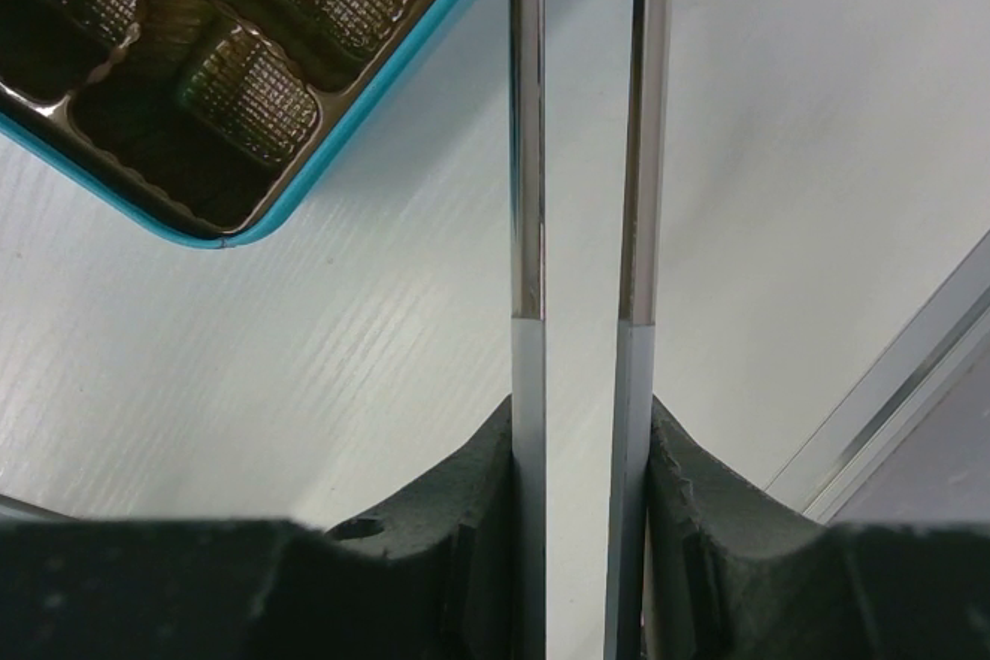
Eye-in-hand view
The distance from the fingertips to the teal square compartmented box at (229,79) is 13.6 cm.
